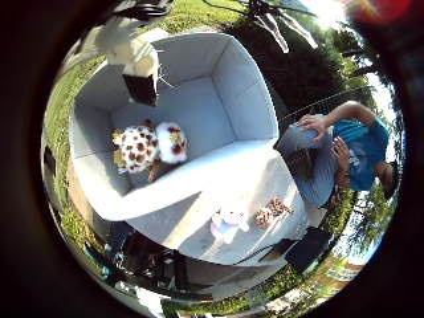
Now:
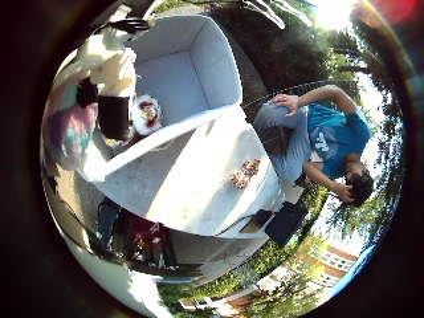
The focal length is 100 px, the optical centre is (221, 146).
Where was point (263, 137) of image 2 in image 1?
[286, 159]
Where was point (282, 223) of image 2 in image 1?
[304, 249]
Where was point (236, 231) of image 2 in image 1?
[256, 260]
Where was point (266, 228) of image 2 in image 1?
[287, 255]
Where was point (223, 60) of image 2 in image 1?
[252, 86]
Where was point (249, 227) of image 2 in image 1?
[270, 255]
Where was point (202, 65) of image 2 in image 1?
[227, 92]
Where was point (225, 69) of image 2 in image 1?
[256, 97]
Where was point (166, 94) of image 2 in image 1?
[189, 125]
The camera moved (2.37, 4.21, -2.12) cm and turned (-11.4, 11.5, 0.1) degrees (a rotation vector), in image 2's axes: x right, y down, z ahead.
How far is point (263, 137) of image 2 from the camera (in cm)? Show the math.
In image 1: (286, 159)
Lens distortion: too large to triangulate
Estimated depth: about 121.0 cm
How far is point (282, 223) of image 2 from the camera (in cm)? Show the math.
In image 1: (304, 249)
Lens distortion: too large to triangulate
Estimated depth: about 76.8 cm
